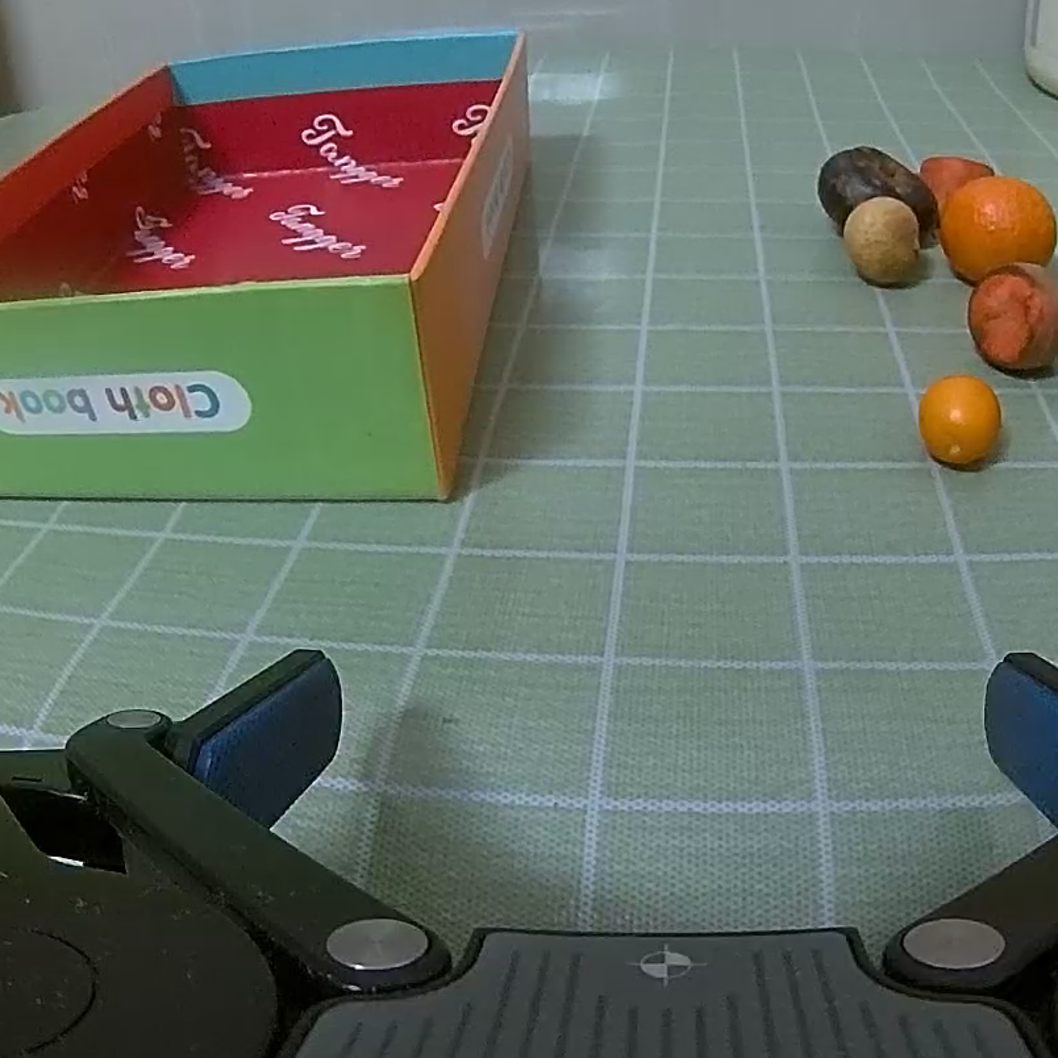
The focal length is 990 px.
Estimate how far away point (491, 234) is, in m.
0.295
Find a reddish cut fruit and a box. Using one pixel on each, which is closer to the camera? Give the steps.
Reddish cut fruit: pixel (1021, 307), depth ≈ 25.7 cm
Box: pixel (232, 349), depth ≈ 19.6 cm
Comparison: 19.6 < 25.7
Closer: box
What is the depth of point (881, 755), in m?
0.163
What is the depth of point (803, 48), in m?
0.582
